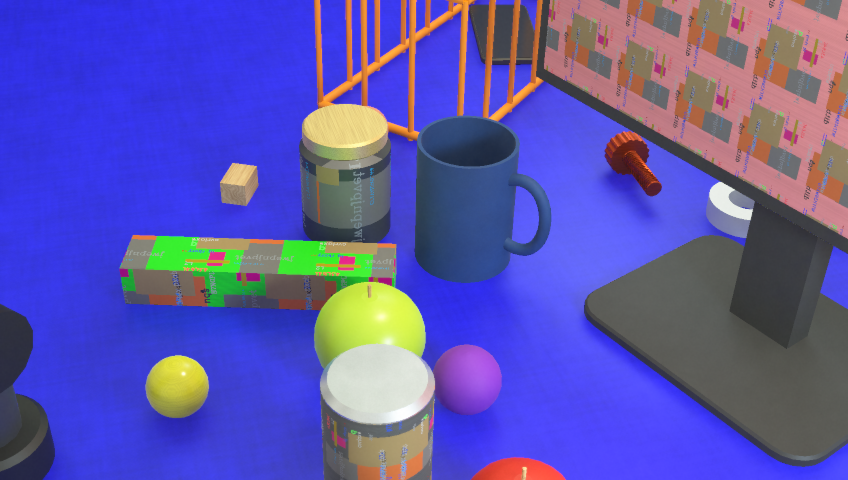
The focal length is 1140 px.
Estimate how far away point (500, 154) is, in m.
0.924
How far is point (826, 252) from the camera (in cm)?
80.9
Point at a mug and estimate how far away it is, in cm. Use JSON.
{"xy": [471, 199], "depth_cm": 87.3}
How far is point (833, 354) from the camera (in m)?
0.844
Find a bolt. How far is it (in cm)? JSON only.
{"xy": [632, 160], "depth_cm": 103.1}
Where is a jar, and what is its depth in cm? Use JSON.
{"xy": [345, 175], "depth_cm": 90.0}
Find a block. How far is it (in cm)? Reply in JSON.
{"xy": [239, 184], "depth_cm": 99.2}
